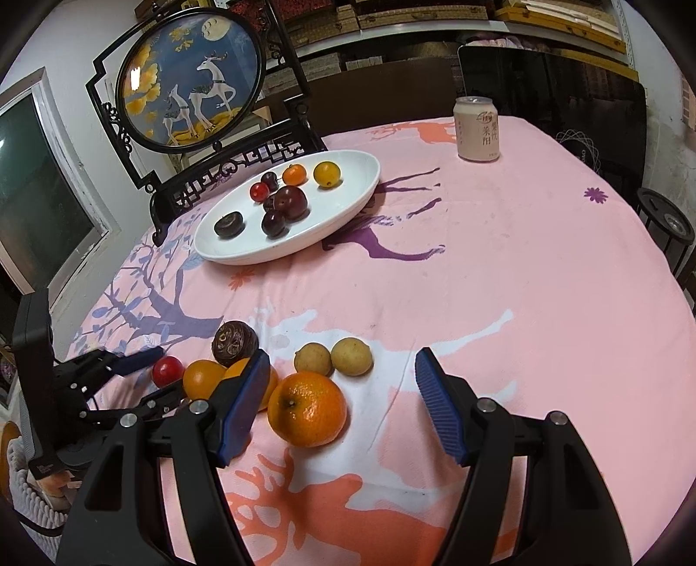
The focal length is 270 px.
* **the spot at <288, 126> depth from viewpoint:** 43.7 cm
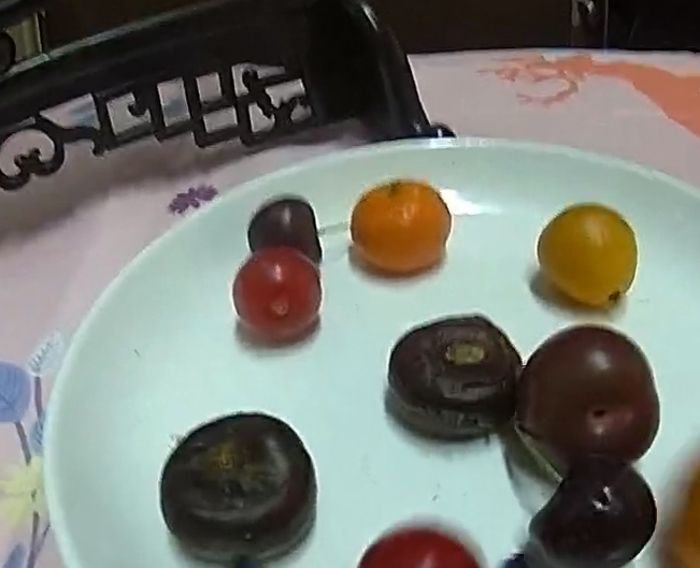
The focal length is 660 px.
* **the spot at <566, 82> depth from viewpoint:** 42.8 cm
